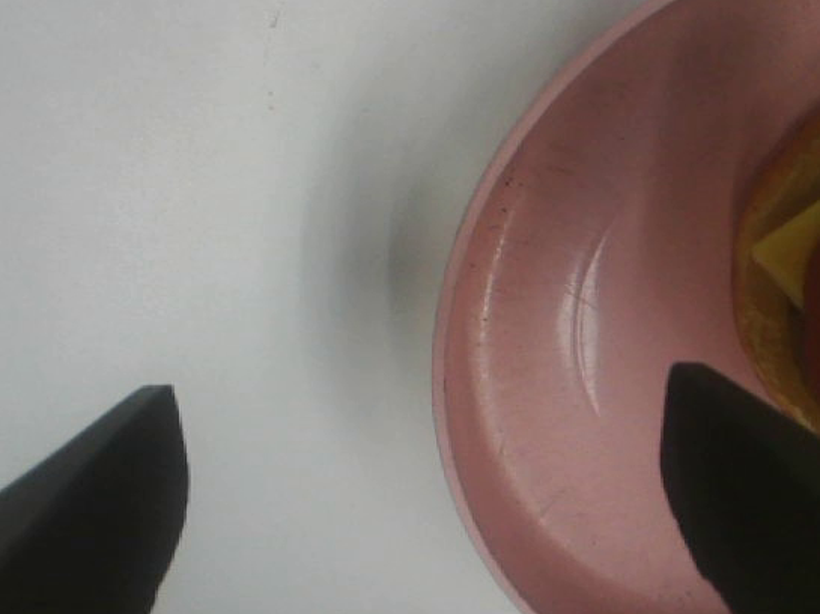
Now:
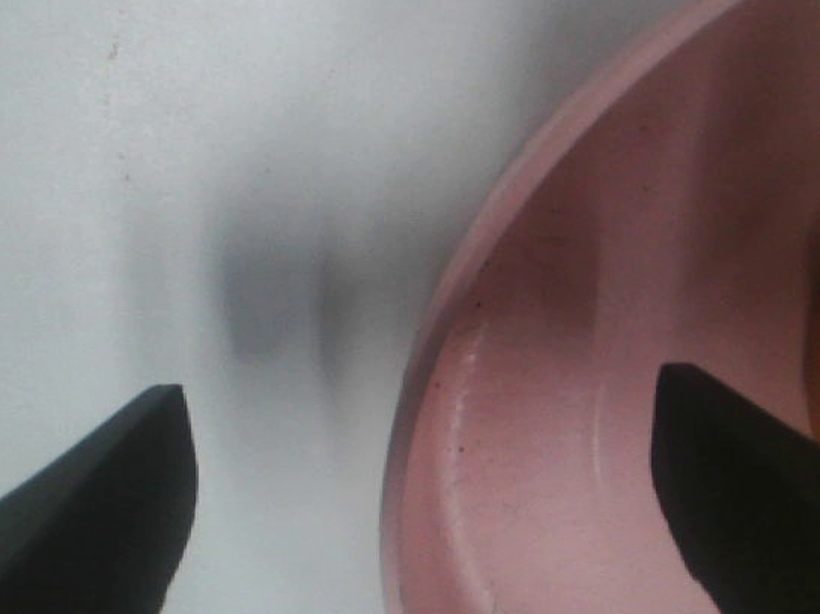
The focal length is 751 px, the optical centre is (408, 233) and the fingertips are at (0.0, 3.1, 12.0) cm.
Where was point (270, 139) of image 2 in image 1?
[370, 90]
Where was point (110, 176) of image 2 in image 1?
[262, 107]
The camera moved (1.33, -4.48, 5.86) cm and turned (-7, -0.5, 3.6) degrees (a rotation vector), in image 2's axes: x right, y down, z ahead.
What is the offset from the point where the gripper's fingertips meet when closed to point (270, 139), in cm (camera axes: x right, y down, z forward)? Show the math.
Same point in image 1: (370, 90)
Lens distortion: small
Corrected for the turn = (370, 90) rotated by (7, 0.5, -3.6) degrees = (363, -5)
Disparity in y = -5 − 139 = -144 px
Pixels from centre = -5 − 233 = -238 px
Depth = (focal length × move down − pixels from centre × move ahead) / disparity = (751 × (-4.48) − (-238) × 5.86) / (-144) = (-3364.48 − (-1394.68)) / (-144) = -1969.8 / (-144) = 13.7 cm
Right of the camera = (x − centre x) × depth / focal length = (270 − 408) × 13.7 / 751 = -2.5 cm
Down from the camera = (y − centre y) × depth / focal length = (139 − 233) × 13.7 / 751 = -1.7 cm
Offset = (right, down, depth) − fingertips = (-2.5, -1.7, 13.7) − (0.0, 3.1, 12.0) = (-2.5, -4.8, 1.7) cm
If I closed now, would that point be between the fingertips? no
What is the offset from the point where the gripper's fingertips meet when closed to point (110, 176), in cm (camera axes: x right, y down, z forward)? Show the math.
Same point in image 1: (262, 107)
Lens distortion: small
Corrected for the turn = (262, 107) rotated by (7, 0.5, -3.6) degrees = (254, 20)
Disparity in y = 20 − 176 = -156 px
Pixels from centre = 20 − 233 = -213 px
Depth = (focal length × move down − pixels from centre × move ahead) / disparity = (751 × (-4.48) − (-213) × 5.86) / (-156) = (-3364.48 − (-1248.18)) / (-156) = -2116.3 / (-156) = 13.6 cm
Right of the camera = (x − centre x) × depth / focal length = (110 − 408) × 13.6 / 751 = -5.4 cm
Down from the camera = (y − centre y) × depth / focal length = (176 − 233) × 13.6 / 751 = -1.0 cm
Offset = (right, down, depth) − fingertips = (-5.4, -1.0, 13.6) − (0.0, 3.1, 12.0) = (-5.4, -4.1, 1.6) cm
If I closed now, would that point be between the fingertips? no
